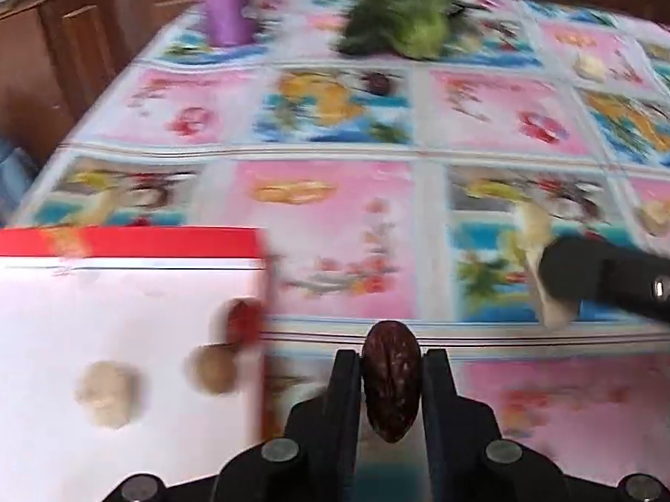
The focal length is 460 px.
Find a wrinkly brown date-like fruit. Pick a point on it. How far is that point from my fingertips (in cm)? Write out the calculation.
Where the fingertips would meet: pixel (386, 368), depth: about 13.1 cm
Wrinkly brown date-like fruit: pixel (390, 348), depth: about 11.7 cm
Forward = object depth - fingertip depth = 11.7 - 13.1 = -1.4 cm
Right of the fingertips: about 0.1 cm
Down from the fingertips: about -0.9 cm
Straight-line distance = sqrt(forward^2 + right^2 + down^2) = sqrt((-1.4)^2 + 0.1^2 + (-0.9)^2) = 1.7 cm
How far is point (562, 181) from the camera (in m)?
0.309
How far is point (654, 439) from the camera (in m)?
0.184
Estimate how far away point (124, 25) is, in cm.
114.7
